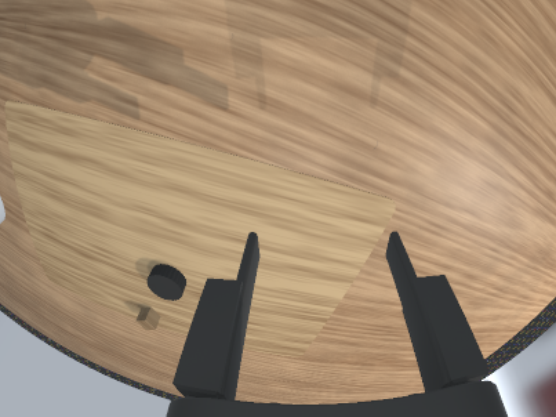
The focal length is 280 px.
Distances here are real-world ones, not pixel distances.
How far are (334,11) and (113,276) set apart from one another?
379 millimetres

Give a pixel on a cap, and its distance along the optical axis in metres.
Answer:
[166,282], 0.282 metres

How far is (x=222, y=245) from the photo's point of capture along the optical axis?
26.9cm

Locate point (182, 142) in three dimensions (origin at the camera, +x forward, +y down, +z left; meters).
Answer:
(0.213, -0.052, 0.079)

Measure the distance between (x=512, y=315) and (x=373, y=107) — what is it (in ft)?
1.583

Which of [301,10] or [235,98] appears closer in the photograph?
[301,10]

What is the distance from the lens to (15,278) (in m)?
0.379

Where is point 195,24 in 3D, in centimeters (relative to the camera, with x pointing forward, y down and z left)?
(16.1, -13.0, 6.3)

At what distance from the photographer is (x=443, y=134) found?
0.194m

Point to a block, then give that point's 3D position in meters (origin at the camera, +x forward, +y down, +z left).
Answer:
[148,318], at (0.330, 0.150, 0.178)

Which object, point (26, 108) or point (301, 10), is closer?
point (301, 10)

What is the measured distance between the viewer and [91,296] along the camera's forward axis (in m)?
0.353

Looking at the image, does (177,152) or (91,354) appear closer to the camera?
(177,152)

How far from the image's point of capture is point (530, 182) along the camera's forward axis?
0.209 metres

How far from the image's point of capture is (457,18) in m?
0.140

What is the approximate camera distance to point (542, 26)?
4.81 inches

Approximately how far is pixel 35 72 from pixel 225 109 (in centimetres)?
21.5

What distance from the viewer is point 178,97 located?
0.632 feet

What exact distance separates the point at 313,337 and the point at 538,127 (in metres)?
0.378
